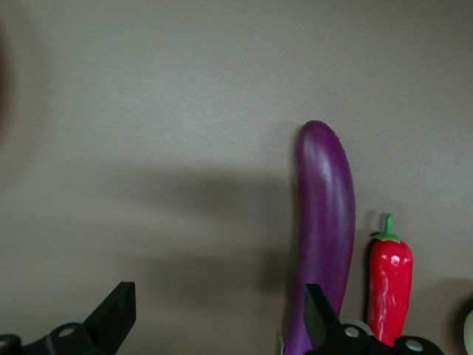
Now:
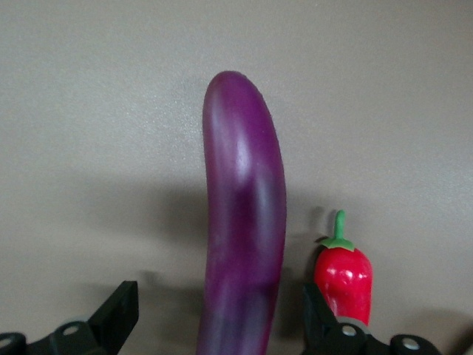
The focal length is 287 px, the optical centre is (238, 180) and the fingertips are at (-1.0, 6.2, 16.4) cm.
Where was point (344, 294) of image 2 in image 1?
[393, 273]
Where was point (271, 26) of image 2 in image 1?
[340, 79]
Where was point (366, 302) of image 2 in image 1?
[409, 277]
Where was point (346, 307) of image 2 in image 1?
[395, 282]
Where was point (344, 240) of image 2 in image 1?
[392, 235]
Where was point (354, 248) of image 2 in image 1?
[400, 240]
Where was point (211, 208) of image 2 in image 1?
[303, 214]
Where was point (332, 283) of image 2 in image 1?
[385, 265]
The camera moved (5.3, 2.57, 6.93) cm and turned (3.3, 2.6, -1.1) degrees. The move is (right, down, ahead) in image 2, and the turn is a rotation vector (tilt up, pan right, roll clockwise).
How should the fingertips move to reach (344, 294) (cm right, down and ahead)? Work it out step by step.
In image 1: (393, 273)
Lens distortion: small
With the camera's turn undone = (393, 273) rotated by (-3.3, -2.6, 1.1) degrees = (378, 292)
Disparity in x = 378 - 344 = 34 px
Pixels from centre = 378 - 238 = 140 px
Depth = (focal length * move right - pixels from centre * move ahead) / disparity = (287 * 5.3 - 140 * 6.93) / 34 = (1521.1 - 970.2) / 34 = 550.9 / 34 = 16.2 cm
Right of the camera = (x - centre x) * depth / focal length = (344 - 238) * 16.2 / 287 = 6.0 cm
Down from the camera = (y - centre y) * depth / focal length = (294 - 180) * 16.2 / 287 = 6.4 cm
Offset = (right, down, depth) - fingertips = (6.0, 6.4, 16.2) - (-1.0, 6.2, 16.4) = (7.0, 0.2, -0.2) cm
Between the fingers? no
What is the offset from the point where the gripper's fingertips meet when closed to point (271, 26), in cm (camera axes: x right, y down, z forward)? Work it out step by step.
In image 1: (340, 79)
Lens distortion: small
With the camera's turn undone = (340, 79) rotated by (-3.3, -2.6, 1.1) degrees = (326, 100)
Disparity in y = 100 - 26 = 74 px
Pixels from centre = 100 - 180 = -80 px
Depth = (focal length * move down - pixels from centre * move ahead) / disparity = (287 * 2.57 - (-80) * 6.93) / 74 = (737.59 - (-554.4)) / 74 = 1291.99 / 74 = 17.5 cm
Right of the camera = (x - centre x) * depth / focal length = (271 - 238) * 17.5 / 287 = 2.0 cm
Down from the camera = (y - centre y) * depth / focal length = (26 - 180) * 17.5 / 287 = -9.4 cm
Offset = (right, down, depth) - fingertips = (2.0, -9.4, 17.5) - (-1.0, 6.2, 16.4) = (3.0, -15.6, 1.1) cm
Between the fingers? no
